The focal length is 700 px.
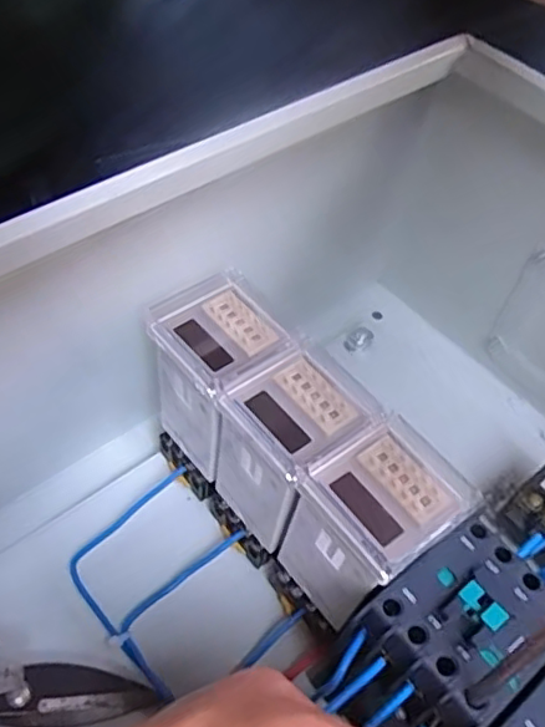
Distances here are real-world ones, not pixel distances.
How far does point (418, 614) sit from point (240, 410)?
107 millimetres

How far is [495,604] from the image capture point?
0.867 feet

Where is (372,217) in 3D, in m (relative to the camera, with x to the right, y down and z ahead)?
(0.067, -0.097, 0.470)

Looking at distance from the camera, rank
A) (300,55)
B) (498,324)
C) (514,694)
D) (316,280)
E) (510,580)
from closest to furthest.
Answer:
(514,694)
(510,580)
(300,55)
(498,324)
(316,280)

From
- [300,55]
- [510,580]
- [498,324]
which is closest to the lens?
[510,580]

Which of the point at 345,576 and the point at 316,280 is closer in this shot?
the point at 345,576

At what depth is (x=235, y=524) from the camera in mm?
361

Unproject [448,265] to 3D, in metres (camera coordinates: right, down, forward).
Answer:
(0.115, -0.064, 0.462)

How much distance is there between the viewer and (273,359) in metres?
0.310

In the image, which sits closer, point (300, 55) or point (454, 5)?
point (454, 5)

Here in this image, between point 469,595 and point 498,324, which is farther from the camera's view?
point 498,324

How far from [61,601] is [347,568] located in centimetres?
15.6

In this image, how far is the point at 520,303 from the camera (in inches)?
17.07

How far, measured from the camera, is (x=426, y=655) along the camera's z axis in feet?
0.836

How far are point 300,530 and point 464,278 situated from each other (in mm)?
228

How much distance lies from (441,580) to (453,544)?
0.017m

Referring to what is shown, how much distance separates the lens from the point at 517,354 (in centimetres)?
45.7

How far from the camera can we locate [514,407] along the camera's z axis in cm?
46.9

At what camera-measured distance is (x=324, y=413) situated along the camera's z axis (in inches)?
11.63

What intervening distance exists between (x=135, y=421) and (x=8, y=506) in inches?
3.41

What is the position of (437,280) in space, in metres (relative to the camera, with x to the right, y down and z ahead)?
(0.111, -0.056, 0.478)

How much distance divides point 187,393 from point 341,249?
20.6 centimetres

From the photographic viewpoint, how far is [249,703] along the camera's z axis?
198mm
